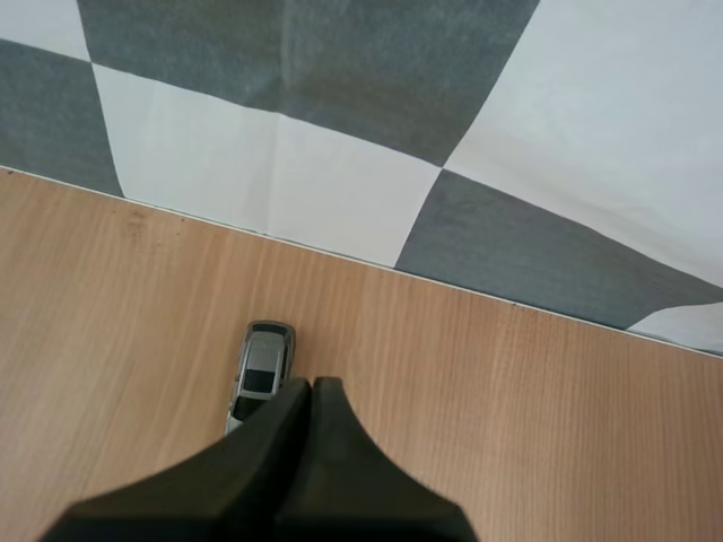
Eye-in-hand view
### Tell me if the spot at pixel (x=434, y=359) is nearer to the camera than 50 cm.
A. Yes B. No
A. Yes

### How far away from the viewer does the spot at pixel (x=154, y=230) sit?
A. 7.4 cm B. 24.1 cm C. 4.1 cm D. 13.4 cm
B. 24.1 cm

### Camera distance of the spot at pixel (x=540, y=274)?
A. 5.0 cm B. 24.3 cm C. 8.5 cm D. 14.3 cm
B. 24.3 cm

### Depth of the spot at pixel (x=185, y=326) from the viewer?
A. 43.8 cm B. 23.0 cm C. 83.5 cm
B. 23.0 cm

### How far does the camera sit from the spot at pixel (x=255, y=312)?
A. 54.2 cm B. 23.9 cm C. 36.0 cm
B. 23.9 cm

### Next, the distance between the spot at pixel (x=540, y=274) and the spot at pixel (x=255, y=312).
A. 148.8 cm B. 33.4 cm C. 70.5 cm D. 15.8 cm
D. 15.8 cm

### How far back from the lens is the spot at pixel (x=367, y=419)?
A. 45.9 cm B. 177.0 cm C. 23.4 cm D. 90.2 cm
C. 23.4 cm

